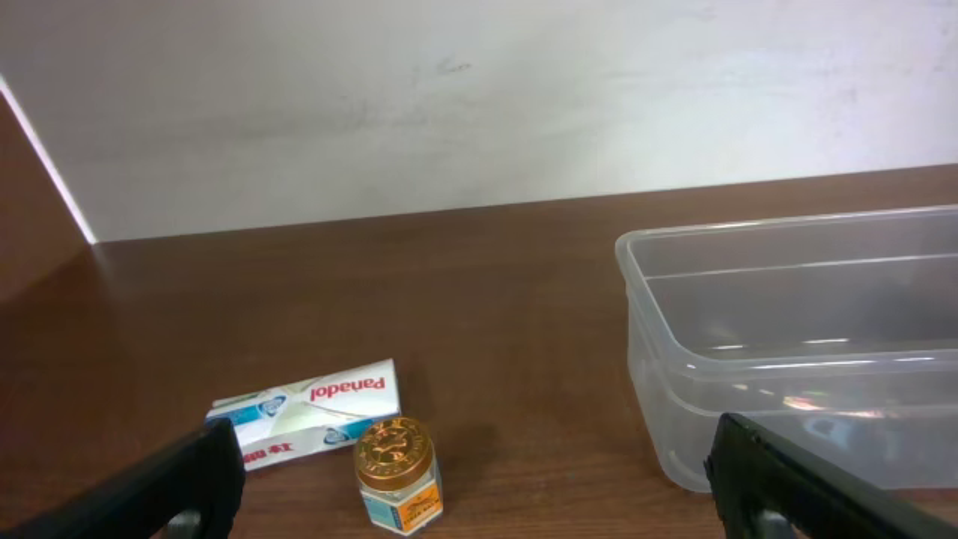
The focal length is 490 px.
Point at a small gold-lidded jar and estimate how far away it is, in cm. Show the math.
Location: (397, 470)
Endpoints: (359, 485), (438, 468)
Apparent span = √((438 - 359)² + (485 - 468)²) = 81 px
Real span ≈ 4.0 cm
Distance from the camera = focal length × real span / apparent span = 490 × 4.0 / 81 = 24.2 cm
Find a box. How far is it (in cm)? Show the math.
Location: (304, 418)
Endpoints: (298, 382), (314, 452)
Apparent span = √((314 - 298)² + (452 - 382)²) = 72 px
Real span ≈ 4.6 cm
Distance from the camera = focal length × real span / apparent span = 490 × 4.6 / 72 = 31.3 cm
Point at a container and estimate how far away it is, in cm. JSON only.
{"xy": [794, 312], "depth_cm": 32.4}
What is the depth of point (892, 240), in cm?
29.8
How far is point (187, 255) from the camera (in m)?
0.60
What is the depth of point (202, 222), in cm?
64.6
